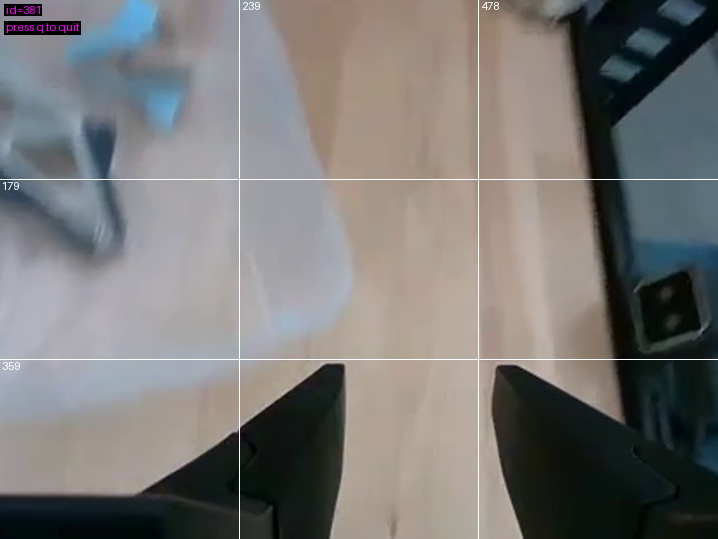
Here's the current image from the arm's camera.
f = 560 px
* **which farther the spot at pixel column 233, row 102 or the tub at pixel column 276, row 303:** The spot at pixel column 233, row 102.
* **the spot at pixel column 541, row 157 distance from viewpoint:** 395 mm.
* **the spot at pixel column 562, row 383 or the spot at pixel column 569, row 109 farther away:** The spot at pixel column 569, row 109.
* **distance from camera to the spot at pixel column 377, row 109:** 356 mm.
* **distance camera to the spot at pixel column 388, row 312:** 297 mm.
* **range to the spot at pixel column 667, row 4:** 603 mm.
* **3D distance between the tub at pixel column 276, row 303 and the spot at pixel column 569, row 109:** 292 mm.
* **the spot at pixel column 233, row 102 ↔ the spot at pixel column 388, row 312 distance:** 147 mm.
